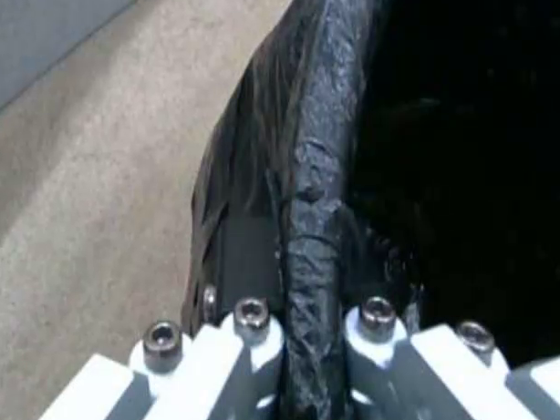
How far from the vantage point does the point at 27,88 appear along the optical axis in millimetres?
516

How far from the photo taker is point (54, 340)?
0.409 metres

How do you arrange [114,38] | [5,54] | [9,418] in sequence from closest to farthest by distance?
[9,418] < [5,54] < [114,38]

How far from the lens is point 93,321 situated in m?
0.423

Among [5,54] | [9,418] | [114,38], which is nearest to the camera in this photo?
[9,418]

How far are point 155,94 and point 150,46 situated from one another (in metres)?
0.063

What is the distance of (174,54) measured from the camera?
1.904 feet

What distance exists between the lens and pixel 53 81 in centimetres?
53.0

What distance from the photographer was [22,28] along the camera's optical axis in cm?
46.8

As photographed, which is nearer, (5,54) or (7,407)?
(7,407)

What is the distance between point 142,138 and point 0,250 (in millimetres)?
177

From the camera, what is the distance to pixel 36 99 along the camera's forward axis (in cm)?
51.5

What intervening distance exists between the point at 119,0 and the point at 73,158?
18.8 centimetres

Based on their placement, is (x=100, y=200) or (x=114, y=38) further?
(x=114, y=38)

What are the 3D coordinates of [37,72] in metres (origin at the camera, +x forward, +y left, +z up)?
(0.518, 0.295, 0.126)

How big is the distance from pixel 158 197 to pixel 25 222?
0.461ft

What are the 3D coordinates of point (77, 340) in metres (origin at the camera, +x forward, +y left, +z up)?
(0.412, 0.193, -0.094)

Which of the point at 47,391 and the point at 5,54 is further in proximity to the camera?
the point at 5,54

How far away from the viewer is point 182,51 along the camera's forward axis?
584 millimetres

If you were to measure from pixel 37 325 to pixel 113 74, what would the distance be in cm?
25.6

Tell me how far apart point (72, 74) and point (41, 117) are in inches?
2.35

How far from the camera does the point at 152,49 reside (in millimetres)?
578

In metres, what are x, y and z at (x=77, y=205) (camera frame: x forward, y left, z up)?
(0.470, 0.220, 0.004)
